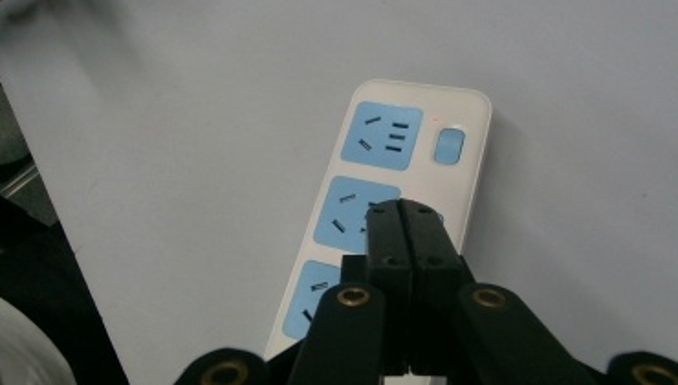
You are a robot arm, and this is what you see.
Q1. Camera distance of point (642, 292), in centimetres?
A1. 16.2

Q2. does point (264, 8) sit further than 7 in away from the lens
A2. Yes.

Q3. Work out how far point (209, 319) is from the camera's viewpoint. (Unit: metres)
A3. 0.216

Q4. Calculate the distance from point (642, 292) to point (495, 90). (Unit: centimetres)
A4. 12.0

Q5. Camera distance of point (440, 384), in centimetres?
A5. 17.3

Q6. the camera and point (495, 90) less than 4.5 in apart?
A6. No.

